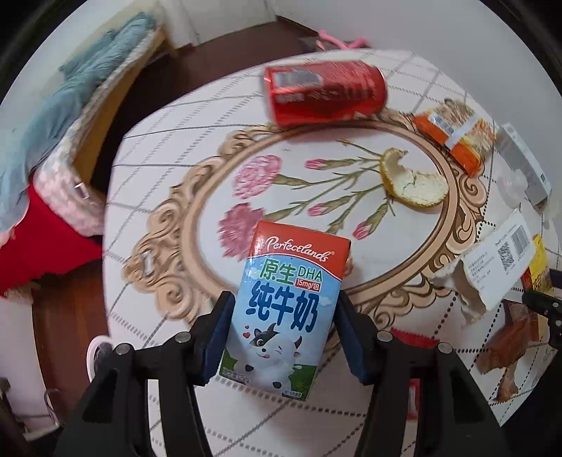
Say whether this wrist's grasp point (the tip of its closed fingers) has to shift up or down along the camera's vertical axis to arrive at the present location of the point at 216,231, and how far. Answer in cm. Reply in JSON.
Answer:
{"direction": "up", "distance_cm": 4.1}

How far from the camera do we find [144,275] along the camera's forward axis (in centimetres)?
16.1

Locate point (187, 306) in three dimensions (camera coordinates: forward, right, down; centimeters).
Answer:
(14.6, -7.3, 5.1)

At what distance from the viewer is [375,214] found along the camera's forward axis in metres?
0.15

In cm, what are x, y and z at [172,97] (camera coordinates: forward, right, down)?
(99.8, -69.0, -88.6)

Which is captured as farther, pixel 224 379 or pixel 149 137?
pixel 149 137

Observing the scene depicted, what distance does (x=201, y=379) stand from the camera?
0.06 meters

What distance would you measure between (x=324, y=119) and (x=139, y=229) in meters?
0.20

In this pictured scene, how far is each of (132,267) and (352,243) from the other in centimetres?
19.1

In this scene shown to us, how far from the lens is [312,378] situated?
0.09 m

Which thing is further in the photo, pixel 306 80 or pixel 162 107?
pixel 162 107

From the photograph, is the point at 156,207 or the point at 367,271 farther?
the point at 156,207

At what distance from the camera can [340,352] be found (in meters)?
0.12

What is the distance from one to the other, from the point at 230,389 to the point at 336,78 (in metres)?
0.25

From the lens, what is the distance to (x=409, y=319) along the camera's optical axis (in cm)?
12.0

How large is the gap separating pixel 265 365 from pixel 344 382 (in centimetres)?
6.5

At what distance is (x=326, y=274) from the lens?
0.10 meters

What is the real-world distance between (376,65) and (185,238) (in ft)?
1.09

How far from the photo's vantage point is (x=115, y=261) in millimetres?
172

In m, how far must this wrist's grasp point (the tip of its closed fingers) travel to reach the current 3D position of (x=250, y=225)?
0.06

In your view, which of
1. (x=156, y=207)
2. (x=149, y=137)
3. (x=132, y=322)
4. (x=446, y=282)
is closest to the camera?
(x=446, y=282)

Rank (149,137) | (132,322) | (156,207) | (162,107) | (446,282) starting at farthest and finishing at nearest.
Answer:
(162,107) > (149,137) > (156,207) > (132,322) > (446,282)

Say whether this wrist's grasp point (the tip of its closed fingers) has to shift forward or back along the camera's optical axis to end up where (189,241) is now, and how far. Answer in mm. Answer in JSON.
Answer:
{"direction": "forward", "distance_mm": 33}

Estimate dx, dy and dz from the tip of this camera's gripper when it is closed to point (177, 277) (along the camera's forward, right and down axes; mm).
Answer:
(25, -84, -4)

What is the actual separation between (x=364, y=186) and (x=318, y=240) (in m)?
0.09

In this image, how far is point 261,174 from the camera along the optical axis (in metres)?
0.17

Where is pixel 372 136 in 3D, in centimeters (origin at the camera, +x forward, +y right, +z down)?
(16.9, 8.1, -9.4)
